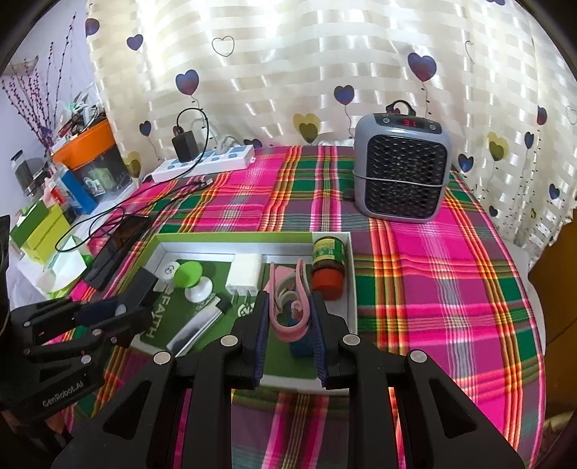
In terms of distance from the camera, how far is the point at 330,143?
46.0 centimetres

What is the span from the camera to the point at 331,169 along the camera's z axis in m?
0.382

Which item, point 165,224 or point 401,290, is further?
point 165,224

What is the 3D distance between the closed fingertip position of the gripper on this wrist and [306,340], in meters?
0.051

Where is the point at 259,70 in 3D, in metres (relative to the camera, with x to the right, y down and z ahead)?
(-0.057, -0.350, 0.353)

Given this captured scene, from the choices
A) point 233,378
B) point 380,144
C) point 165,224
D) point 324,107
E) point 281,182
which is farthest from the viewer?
point 324,107

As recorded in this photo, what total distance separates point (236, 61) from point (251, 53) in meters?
0.037

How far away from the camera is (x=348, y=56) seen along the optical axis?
0.987 feet

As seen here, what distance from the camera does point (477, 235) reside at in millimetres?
226

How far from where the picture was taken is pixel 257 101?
1.339ft

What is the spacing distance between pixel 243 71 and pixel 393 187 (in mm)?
383

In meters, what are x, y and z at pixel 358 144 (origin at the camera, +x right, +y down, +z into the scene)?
(0.078, -0.106, 0.218)

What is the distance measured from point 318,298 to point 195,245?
0.633ft

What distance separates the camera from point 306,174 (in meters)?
0.378

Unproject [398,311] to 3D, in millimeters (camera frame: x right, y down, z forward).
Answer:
(103, 64, 179)

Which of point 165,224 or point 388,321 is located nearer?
point 388,321

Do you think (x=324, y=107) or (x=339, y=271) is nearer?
(x=339, y=271)

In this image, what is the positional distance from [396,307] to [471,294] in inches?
3.79

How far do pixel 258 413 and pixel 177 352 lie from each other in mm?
92

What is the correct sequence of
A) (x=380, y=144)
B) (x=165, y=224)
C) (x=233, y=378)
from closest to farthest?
(x=233, y=378)
(x=380, y=144)
(x=165, y=224)

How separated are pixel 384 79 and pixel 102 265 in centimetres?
61.8

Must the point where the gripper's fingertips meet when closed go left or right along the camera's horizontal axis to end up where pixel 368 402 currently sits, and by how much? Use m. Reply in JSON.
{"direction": "right", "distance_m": 0.022}

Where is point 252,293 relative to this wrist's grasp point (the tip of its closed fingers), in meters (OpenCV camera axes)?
(-0.034, 0.014, 0.078)

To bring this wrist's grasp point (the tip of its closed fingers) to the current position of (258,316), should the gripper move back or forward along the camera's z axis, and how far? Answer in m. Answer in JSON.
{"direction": "back", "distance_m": 0.035}

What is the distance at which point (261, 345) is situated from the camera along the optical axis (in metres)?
0.080

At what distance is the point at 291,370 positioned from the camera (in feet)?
0.516

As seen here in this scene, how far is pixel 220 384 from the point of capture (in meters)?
0.056
